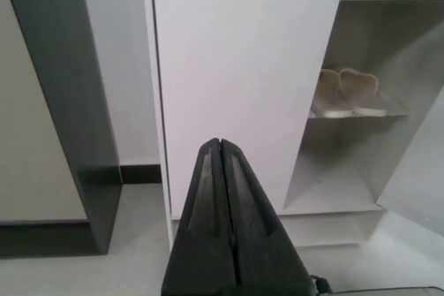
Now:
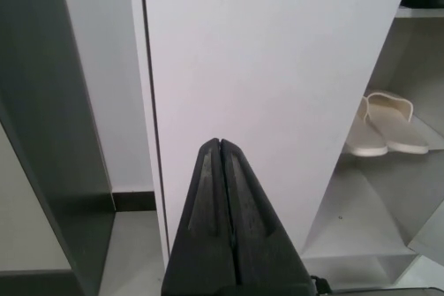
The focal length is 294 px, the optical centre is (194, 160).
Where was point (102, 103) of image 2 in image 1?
[112, 83]
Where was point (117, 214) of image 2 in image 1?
[124, 186]
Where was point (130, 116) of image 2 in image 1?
[136, 94]
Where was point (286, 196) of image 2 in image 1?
[267, 150]
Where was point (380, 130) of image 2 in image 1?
[349, 99]
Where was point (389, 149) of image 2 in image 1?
[354, 113]
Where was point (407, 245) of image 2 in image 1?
[375, 202]
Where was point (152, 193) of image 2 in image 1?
[156, 167]
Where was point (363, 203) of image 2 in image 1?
[341, 171]
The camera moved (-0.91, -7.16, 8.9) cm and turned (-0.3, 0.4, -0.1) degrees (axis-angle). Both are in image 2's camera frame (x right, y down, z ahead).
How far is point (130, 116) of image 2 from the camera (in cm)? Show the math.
In image 1: (136, 94)
Lens distortion: small
With the camera's turn undone = (136, 94) rotated by (0.3, -0.4, 0.1) degrees = (134, 92)
Shift in y = 92 - 116 = -24 px
Pixels from centre = 92 - 160 = -68 px
Depth = (focal length × move down - pixels from centre × move ahead) / shift = (294 × (-7.16) - (-68) × 8.9) / (-24) = (-2105.04 - (-605.2)) / (-24) = -1499.84 / (-24) = 62.5 cm
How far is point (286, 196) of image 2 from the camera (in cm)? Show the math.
In image 1: (267, 150)
Lens distortion: small
With the camera's turn undone = (267, 150) rotated by (0.3, -0.4, 0.1) degrees = (265, 149)
Shift in y = 149 - 196 = -47 px
Pixels from centre = 149 - 160 = -11 px
Depth = (focal length × move down - pixels from centre × move ahead) / shift = (294 × (-7.16) - (-11) × 8.9) / (-47) = (-2105.04 - (-97.9)) / (-47) = -2007.14 / (-47) = 42.7 cm
